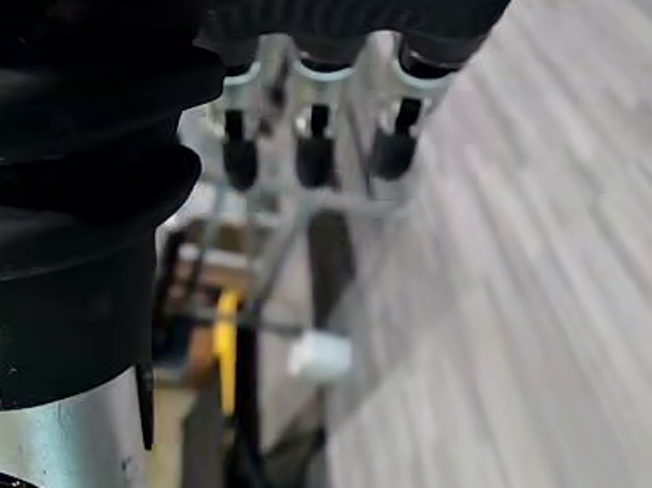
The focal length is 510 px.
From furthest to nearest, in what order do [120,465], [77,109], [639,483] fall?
[639,483]
[120,465]
[77,109]

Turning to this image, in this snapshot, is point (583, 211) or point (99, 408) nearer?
point (99, 408)

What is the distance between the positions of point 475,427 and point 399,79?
99.8cm

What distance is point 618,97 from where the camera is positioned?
0.928 meters

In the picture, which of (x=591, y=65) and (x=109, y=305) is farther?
(x=591, y=65)

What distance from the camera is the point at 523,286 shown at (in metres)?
1.003

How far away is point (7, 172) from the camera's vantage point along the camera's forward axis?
0.170 feet

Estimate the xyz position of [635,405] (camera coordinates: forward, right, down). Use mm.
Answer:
(772, 423, 226)

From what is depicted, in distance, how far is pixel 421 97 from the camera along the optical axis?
14.7cm

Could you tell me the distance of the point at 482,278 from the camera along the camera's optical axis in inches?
43.45

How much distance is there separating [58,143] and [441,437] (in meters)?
1.155

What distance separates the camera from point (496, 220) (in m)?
1.109

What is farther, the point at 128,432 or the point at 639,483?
the point at 639,483

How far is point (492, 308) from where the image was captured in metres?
1.057

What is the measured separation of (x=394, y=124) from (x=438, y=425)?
1.068 meters

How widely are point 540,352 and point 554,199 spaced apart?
0.272 meters

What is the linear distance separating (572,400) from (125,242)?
0.928m

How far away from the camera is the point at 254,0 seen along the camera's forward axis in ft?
0.260

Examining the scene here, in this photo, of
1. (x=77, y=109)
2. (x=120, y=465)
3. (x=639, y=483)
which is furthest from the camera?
(x=639, y=483)

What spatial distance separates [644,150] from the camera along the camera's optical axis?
0.862 meters

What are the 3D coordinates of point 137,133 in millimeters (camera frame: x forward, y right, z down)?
(63, -24, -14)

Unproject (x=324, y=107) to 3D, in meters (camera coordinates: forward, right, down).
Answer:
(0.153, -0.001, -0.039)

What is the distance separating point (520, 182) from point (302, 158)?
969mm
